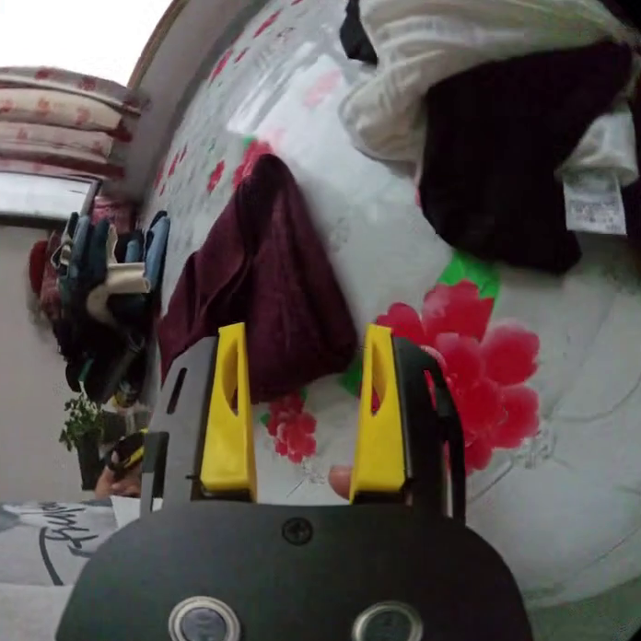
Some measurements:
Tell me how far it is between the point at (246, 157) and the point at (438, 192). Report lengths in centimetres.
About 44.8 centimeters apart.
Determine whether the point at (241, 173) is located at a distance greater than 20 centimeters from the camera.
Yes.
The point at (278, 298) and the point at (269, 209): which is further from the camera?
Probably the point at (269, 209).
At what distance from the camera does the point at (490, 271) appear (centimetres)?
17.1 centimeters or so.
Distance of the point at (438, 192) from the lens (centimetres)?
About 17.5 centimeters from the camera.
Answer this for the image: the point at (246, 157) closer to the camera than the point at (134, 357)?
Yes.
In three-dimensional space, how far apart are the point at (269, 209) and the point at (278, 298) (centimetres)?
Just about 12.7 centimeters.
